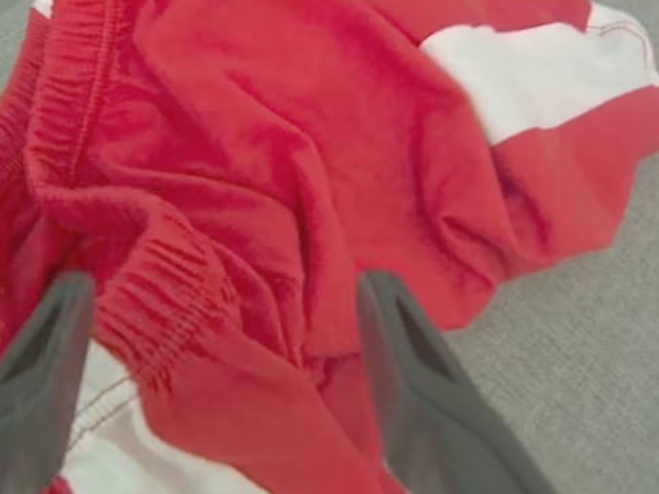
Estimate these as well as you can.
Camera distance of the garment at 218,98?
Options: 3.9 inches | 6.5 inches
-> 6.5 inches
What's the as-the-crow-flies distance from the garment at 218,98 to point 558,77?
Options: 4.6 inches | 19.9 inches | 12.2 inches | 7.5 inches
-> 4.6 inches
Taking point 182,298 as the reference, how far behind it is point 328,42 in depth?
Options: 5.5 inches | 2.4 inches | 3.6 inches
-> 2.4 inches
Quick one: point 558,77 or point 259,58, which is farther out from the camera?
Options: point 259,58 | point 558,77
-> point 558,77
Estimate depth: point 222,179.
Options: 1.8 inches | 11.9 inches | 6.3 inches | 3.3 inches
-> 6.3 inches
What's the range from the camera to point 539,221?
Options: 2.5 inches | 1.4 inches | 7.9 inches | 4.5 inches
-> 7.9 inches
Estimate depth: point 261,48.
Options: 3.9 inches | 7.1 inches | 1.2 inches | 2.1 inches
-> 7.1 inches
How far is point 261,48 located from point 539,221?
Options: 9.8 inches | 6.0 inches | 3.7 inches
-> 3.7 inches
